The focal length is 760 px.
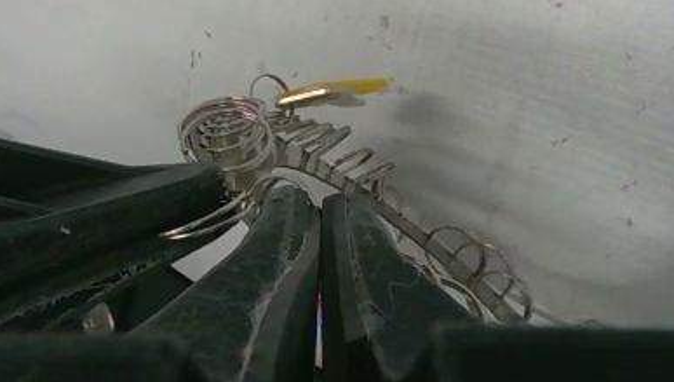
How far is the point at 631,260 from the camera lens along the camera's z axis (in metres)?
0.245

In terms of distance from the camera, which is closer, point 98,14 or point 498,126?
point 498,126

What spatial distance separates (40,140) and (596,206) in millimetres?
349

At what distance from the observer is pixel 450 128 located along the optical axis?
0.281 metres

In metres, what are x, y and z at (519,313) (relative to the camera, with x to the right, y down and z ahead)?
(0.065, 0.042, 0.274)

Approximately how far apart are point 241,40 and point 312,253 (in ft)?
0.835

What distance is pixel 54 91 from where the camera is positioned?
45.3 cm

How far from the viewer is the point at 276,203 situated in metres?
0.128

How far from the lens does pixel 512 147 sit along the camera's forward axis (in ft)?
0.874

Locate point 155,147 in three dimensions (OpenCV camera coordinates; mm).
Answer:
(-95, -23, 395)

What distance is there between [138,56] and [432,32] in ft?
0.603

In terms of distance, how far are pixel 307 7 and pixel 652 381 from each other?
0.979 ft

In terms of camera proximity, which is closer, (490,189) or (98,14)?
(490,189)

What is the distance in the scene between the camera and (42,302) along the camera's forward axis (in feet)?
0.505

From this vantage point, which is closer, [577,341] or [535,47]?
[577,341]

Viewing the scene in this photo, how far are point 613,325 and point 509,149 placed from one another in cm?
6.7

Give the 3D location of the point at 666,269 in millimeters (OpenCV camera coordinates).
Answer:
(102, 24, 239)

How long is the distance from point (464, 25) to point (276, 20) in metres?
0.096

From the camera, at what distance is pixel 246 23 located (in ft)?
1.126

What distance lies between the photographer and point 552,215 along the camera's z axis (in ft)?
0.855

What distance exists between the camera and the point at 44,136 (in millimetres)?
466

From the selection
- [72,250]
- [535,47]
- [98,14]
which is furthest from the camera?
[98,14]

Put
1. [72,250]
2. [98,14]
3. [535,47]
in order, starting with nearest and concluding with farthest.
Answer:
[72,250] → [535,47] → [98,14]
